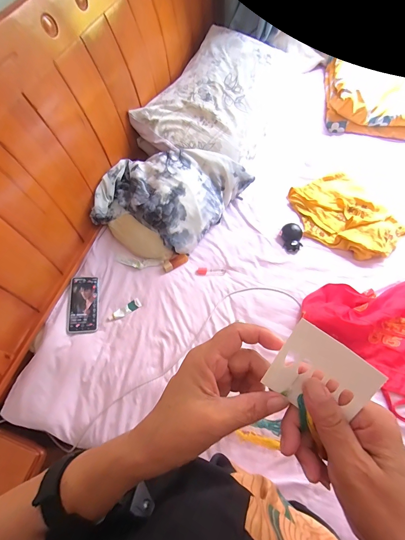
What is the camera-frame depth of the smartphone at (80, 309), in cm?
82.2
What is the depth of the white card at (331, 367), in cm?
21.3
